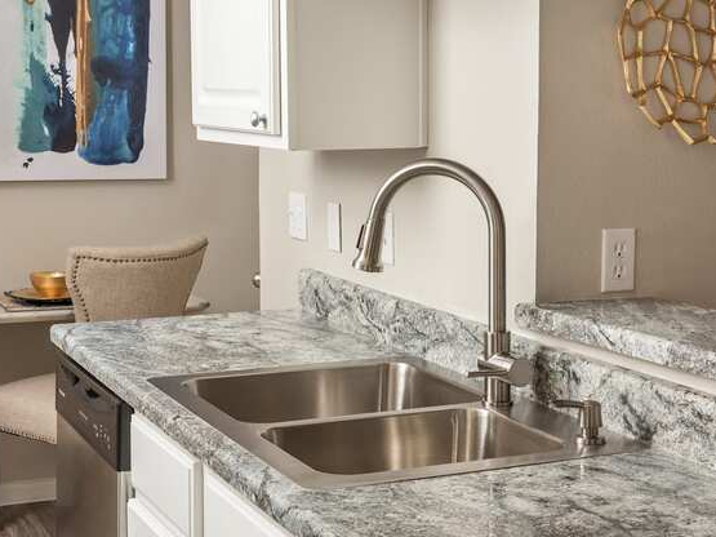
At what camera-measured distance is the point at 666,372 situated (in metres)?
1.77

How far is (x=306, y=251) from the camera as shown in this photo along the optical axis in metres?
3.08

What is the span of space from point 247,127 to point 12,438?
2554 mm

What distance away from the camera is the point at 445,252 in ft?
7.99

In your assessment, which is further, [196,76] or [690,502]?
[196,76]

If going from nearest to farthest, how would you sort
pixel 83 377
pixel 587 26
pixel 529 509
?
1. pixel 529 509
2. pixel 587 26
3. pixel 83 377

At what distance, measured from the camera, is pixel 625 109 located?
2.13 meters

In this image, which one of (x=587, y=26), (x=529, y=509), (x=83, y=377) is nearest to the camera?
(x=529, y=509)

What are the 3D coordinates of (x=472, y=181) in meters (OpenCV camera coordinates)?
(0.18, -0.14, 1.93)

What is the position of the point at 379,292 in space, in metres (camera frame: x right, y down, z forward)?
(0.05, 0.05, 2.68)

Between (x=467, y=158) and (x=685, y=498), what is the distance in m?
0.97

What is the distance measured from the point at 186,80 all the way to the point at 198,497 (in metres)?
3.08

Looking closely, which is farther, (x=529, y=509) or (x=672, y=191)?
(x=672, y=191)

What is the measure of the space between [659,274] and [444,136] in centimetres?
51

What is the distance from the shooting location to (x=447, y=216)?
2.42 meters

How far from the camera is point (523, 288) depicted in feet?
7.00

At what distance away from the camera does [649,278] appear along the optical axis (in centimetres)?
217

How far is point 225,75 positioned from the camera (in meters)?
2.61

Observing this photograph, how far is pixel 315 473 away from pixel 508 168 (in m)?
0.78

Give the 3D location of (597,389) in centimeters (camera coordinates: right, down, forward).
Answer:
(36, 18, 188)

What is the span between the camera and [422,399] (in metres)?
2.32

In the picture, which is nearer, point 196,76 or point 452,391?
point 452,391

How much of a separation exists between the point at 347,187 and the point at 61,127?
80.5 inches
